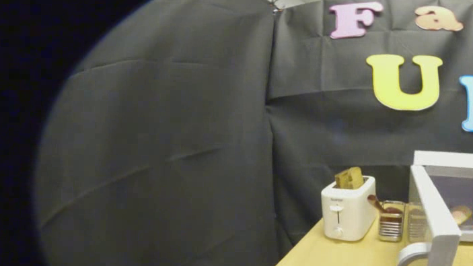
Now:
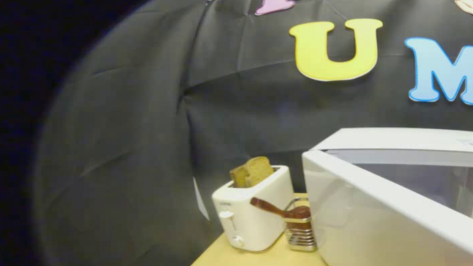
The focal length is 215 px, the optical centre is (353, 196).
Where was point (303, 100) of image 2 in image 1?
[377, 122]
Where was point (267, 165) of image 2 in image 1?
[360, 175]
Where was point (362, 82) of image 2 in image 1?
[426, 112]
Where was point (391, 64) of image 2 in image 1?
[448, 97]
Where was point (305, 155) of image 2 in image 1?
[411, 167]
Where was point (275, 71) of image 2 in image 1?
[355, 95]
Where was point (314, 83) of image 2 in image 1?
[388, 110]
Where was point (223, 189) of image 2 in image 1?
[328, 189]
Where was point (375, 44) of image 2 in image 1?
[437, 81]
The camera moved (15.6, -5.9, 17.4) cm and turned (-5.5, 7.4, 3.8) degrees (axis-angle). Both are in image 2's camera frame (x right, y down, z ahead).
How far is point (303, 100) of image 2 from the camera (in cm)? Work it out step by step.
Same point in image 1: (377, 122)
Lens distortion: too large to triangulate
Depth ≈ 68.8 cm
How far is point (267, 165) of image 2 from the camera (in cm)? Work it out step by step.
Same point in image 1: (360, 175)
Lens distortion: too large to triangulate
Depth ≈ 54.4 cm
